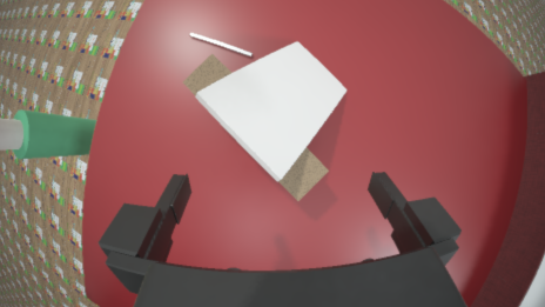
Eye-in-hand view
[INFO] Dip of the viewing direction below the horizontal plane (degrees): 86 deg
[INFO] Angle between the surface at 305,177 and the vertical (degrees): 90 deg
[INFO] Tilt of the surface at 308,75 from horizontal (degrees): 39 deg
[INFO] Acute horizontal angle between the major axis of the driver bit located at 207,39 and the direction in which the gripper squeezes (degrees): 23 deg
